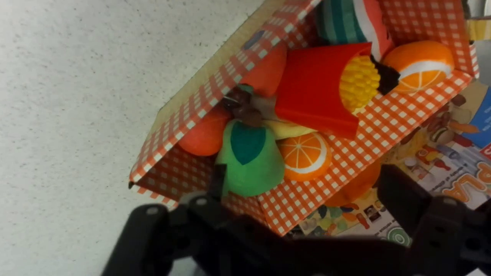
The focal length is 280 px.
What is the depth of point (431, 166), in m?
0.314
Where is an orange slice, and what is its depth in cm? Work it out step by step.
Position in the image: (305, 148)
Endpoints: (301, 135), (311, 180)
Size in the image = √((311 - 301)² + (180 - 135)²) = 46 px
Physical size ≈ 4.6 cm
Distance = focal length × physical size / size in the image = 280 × 4.6 / 46 = 28.0 cm
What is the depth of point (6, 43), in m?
0.206
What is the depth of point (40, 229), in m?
0.312
